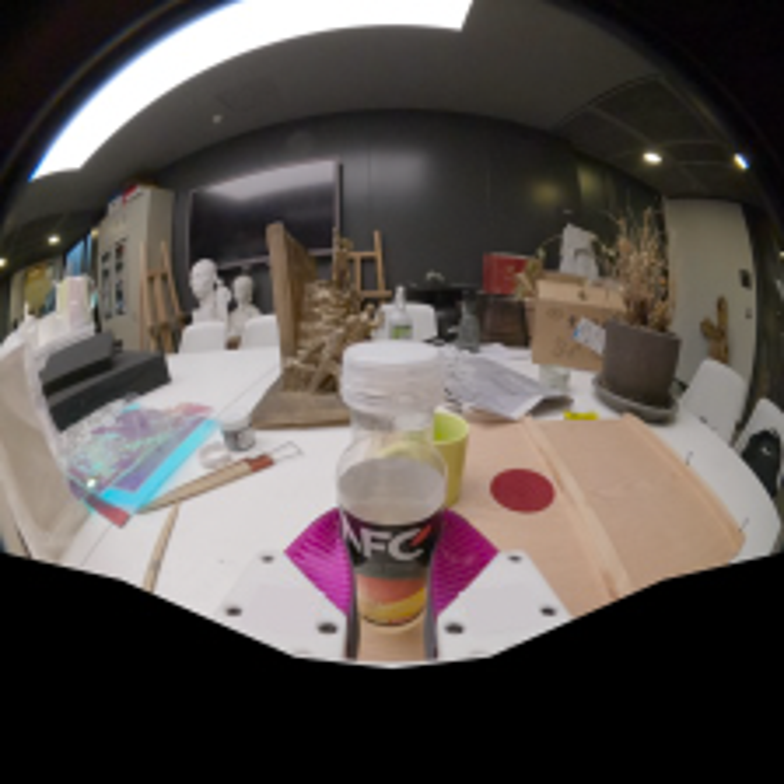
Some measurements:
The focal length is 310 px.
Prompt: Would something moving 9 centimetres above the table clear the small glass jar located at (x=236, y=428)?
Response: Yep

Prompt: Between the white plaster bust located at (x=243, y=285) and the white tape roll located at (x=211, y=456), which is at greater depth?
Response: The white plaster bust

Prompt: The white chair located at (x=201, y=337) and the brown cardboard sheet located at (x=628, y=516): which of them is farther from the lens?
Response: The white chair

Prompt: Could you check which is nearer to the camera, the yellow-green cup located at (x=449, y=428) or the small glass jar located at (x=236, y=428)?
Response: The yellow-green cup

